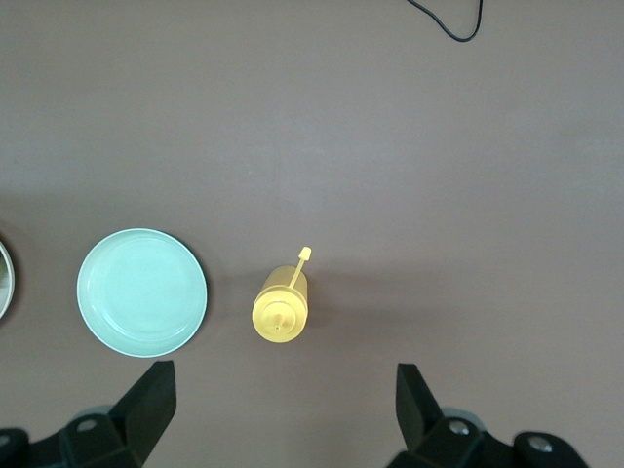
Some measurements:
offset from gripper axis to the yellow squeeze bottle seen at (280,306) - left 1.0in; down 1.9in
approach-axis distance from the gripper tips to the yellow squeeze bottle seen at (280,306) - 9.8in
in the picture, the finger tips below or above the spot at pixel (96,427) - above
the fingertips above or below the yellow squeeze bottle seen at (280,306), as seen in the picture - below
